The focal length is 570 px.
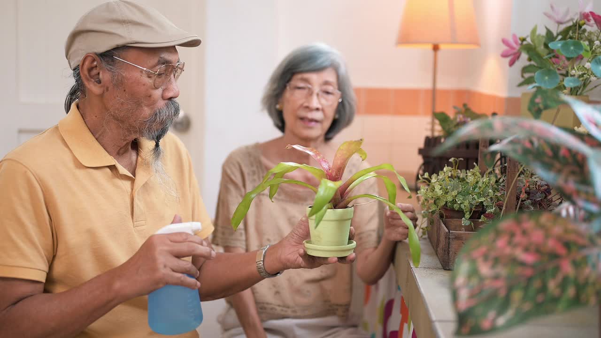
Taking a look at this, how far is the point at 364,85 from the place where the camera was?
3164 mm

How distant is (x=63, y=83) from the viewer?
2621 millimetres

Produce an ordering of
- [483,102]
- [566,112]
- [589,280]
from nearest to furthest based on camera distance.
[589,280] → [566,112] → [483,102]

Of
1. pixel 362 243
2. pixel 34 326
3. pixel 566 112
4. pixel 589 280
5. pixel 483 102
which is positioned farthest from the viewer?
pixel 483 102

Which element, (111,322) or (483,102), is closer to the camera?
(111,322)

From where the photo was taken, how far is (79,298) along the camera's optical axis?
1.12 m

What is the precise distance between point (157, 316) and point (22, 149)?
1.53 ft

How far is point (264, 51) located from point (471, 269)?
2.31 m

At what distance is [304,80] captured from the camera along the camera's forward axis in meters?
1.96

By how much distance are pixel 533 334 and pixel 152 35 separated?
3.12 ft

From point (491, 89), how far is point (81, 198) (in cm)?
177

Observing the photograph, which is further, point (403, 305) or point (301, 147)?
point (403, 305)

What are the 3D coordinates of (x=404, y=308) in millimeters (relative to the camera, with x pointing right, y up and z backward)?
(280, -375, -1533)

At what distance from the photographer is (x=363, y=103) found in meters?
3.17

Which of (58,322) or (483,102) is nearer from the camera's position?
(58,322)

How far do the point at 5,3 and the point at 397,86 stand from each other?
1964 mm

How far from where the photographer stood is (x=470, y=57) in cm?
305

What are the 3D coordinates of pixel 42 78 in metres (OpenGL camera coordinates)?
(-1.17, 0.41, -2.58)

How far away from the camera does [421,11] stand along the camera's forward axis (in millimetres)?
2592

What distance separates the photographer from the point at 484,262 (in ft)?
2.08

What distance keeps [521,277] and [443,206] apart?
2.45 ft

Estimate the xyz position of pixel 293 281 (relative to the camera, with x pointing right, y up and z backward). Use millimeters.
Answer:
(-22, -371, -1872)

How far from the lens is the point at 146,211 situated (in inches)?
53.8
